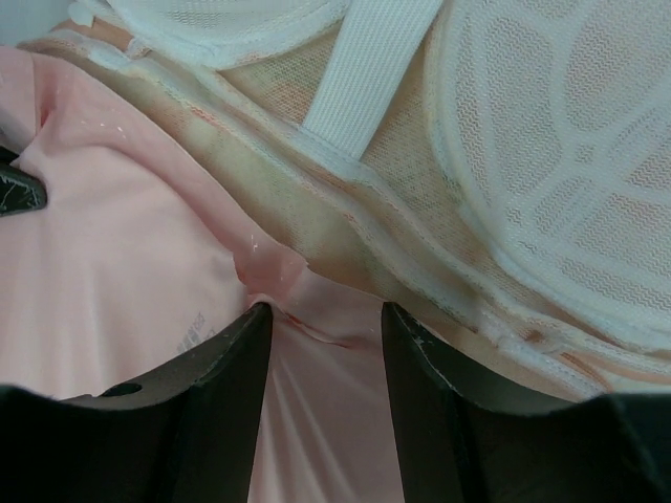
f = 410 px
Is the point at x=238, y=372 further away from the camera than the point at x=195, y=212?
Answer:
No.
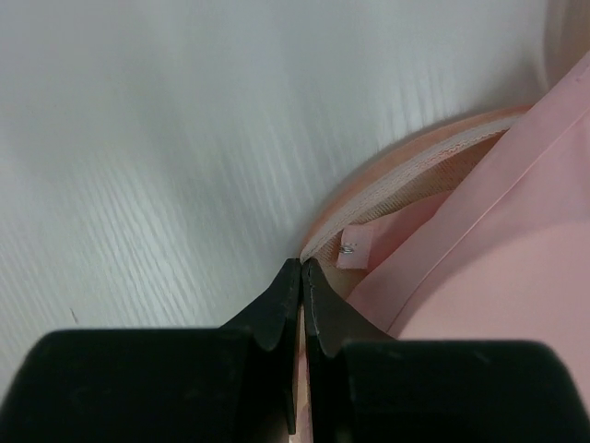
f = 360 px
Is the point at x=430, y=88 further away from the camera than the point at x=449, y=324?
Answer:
No.
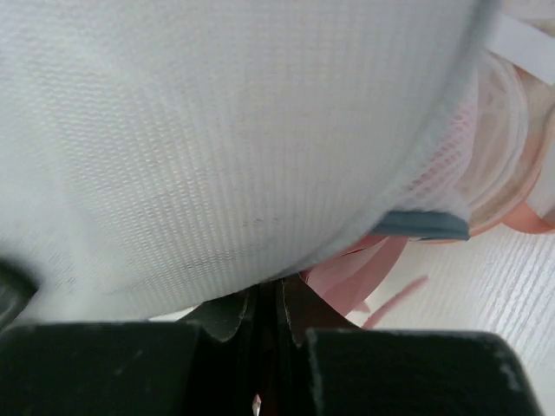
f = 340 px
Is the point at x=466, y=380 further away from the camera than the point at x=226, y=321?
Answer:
No.
